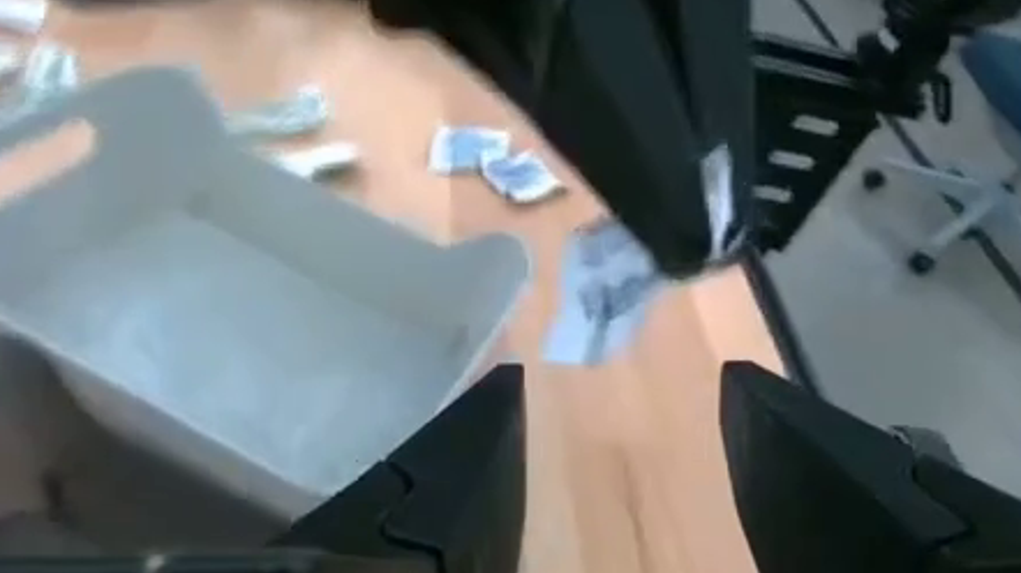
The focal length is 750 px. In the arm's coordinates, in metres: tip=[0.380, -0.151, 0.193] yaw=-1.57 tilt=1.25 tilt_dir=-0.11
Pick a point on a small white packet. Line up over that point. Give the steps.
Small white packet: at (467, 146)
Where the gripper would land: (618, 387)
Error right in the image ~ -0.010 m
Error up in the image ~ 0.337 m
Image right, in the arm's axes = (cos(yaw), sin(yaw)) = (cos(-1.57), sin(-1.57)) = (0.001, -1.000)
Image up, in the arm's axes = (-sin(yaw), cos(yaw)) = (1.000, 0.001)
Move = error right * image right + error up * image up = -0.010 * (0.001, -1.000) + 0.337 * (1.000, 0.001) = (0.337, 0.010) m
Target = tip + move = (0.380, -0.151) + (0.337, 0.010) = (0.717, -0.141) m
Length of the move = sqrt(0.337**2 + 0.010**2) = 0.337 m
Already lined up (within 0.02 m)? 0.337 >= 0.02, so no
